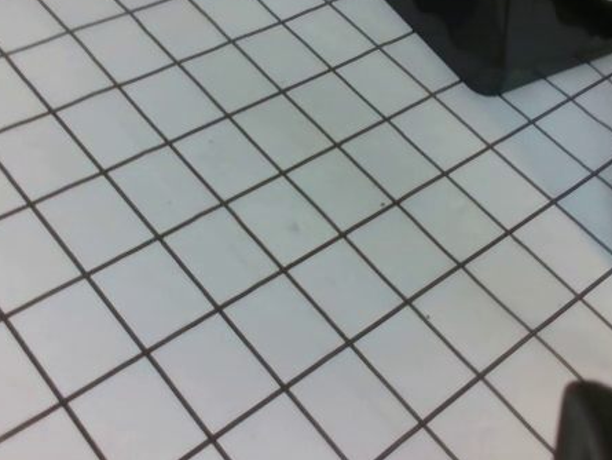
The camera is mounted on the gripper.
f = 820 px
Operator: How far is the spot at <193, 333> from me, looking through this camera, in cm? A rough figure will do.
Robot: roughly 38 cm
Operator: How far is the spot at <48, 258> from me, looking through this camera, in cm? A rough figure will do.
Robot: roughly 39 cm
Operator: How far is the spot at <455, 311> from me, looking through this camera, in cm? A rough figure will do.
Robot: roughly 42 cm
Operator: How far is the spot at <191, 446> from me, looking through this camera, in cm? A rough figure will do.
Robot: roughly 34 cm
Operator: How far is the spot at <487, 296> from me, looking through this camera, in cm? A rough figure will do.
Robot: roughly 43 cm
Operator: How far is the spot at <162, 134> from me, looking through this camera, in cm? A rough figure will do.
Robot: roughly 45 cm
